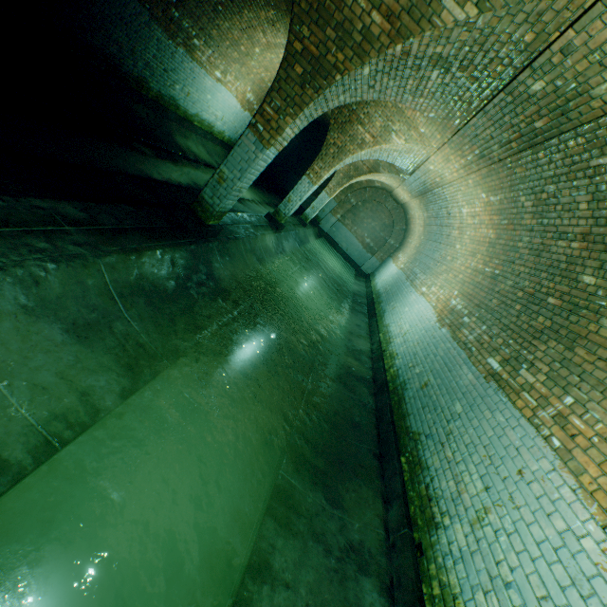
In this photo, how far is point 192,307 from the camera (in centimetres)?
419

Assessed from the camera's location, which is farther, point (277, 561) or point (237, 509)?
point (237, 509)

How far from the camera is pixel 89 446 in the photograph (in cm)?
231

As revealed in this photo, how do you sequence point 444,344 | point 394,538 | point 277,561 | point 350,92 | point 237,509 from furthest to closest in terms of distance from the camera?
point 444,344
point 350,92
point 394,538
point 237,509
point 277,561

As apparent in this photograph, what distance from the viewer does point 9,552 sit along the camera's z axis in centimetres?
168

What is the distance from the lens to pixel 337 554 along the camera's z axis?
9.71ft

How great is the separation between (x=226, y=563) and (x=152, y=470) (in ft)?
3.10

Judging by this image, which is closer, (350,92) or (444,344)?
(350,92)

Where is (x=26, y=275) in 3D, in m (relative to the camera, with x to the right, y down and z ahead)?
(-2.19, -0.22, 2.39)

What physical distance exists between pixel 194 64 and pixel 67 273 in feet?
30.8

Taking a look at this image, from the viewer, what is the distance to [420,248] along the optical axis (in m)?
12.7

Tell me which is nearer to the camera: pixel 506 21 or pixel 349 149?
pixel 506 21

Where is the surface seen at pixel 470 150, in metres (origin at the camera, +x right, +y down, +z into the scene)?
(2.99, -2.74, 5.43)

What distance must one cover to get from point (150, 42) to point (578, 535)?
11.3 meters

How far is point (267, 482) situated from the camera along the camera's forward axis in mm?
3279

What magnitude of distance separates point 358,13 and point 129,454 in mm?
5175

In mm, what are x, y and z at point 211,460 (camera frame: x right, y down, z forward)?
(-896, 1537, 2973)

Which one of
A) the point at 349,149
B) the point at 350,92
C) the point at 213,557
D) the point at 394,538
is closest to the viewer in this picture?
the point at 213,557

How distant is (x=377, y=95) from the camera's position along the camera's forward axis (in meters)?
4.89

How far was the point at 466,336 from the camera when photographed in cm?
537

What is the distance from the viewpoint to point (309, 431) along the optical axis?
13.8 ft

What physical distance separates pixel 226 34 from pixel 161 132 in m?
3.37

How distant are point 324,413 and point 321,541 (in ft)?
6.28
